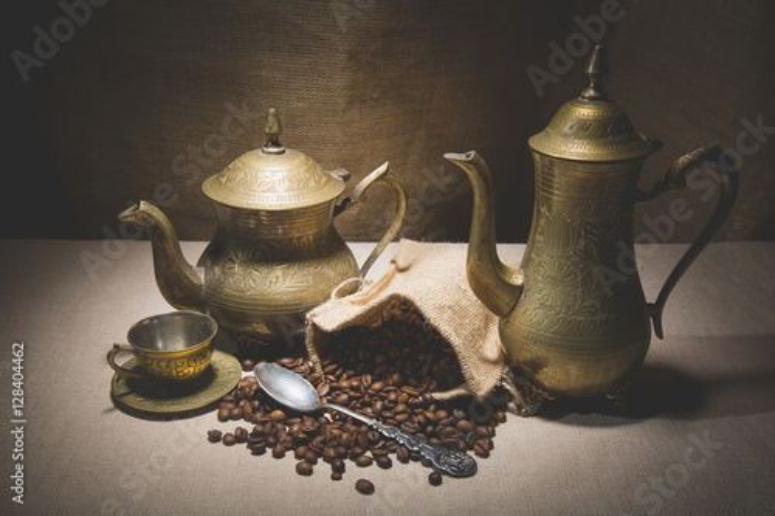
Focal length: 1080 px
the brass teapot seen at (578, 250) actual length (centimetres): 20.9
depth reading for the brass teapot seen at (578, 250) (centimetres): 60.7
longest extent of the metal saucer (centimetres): 7.8
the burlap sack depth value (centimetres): 65.8
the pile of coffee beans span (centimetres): 18.0
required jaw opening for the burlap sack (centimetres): 10.3
